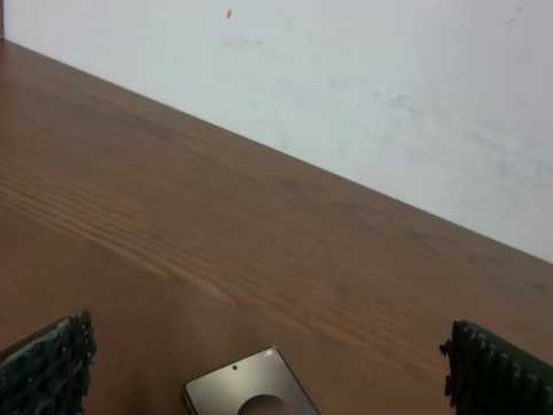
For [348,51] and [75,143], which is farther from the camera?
[348,51]

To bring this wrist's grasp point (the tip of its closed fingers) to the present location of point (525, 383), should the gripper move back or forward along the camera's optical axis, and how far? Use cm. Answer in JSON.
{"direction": "back", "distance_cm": 2.8}

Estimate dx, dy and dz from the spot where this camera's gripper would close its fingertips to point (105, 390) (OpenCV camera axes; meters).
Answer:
(-0.105, 0.078, 0.133)

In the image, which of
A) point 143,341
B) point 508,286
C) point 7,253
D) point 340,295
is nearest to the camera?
point 143,341

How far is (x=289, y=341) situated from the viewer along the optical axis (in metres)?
0.308

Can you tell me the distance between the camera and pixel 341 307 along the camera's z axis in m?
0.365

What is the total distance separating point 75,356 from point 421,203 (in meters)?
0.620

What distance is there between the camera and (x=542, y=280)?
1.881ft

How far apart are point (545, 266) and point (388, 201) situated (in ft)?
0.946

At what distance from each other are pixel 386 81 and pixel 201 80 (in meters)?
0.285

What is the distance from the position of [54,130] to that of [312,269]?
1.126ft

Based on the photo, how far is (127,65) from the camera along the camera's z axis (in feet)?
1.975

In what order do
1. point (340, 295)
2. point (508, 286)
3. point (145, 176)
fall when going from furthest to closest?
point (508, 286), point (145, 176), point (340, 295)

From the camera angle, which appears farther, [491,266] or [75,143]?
[491,266]

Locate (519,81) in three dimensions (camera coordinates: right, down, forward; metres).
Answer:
(0.342, -0.178, 0.522)

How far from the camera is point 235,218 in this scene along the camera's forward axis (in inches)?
16.73

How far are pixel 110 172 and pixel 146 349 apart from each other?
8.97 inches

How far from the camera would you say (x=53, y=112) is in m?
0.477

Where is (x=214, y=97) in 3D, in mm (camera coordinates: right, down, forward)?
(-99, -177, 602)

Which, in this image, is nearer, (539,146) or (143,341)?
(143,341)

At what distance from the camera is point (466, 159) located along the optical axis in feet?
1.922

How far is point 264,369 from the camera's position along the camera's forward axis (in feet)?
0.874

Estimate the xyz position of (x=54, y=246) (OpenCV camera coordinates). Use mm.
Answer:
(-181, 32, 304)

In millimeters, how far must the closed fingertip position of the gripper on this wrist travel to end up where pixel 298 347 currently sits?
227

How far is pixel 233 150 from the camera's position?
1.864 ft

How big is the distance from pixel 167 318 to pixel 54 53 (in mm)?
548

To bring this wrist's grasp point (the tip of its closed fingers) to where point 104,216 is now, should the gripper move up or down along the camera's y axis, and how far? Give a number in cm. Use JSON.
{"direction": "up", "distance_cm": 2.6}
